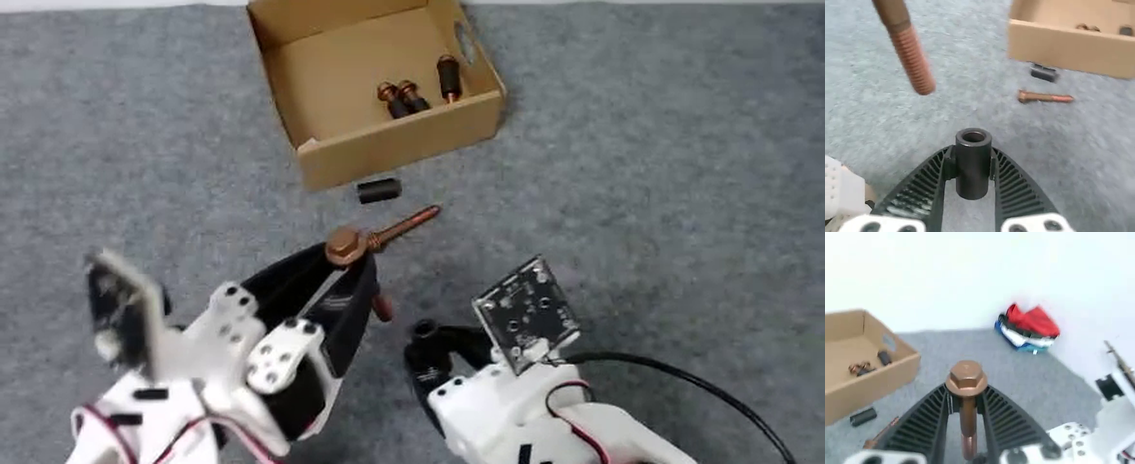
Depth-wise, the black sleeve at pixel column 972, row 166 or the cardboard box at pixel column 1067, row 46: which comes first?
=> The black sleeve
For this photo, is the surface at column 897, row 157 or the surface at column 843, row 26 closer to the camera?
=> The surface at column 897, row 157
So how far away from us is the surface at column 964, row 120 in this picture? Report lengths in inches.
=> Around 12 inches
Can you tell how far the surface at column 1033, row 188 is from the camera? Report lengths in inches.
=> Around 4 inches
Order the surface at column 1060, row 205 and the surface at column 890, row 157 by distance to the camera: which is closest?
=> The surface at column 1060, row 205
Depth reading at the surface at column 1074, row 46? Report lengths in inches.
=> Around 12 inches
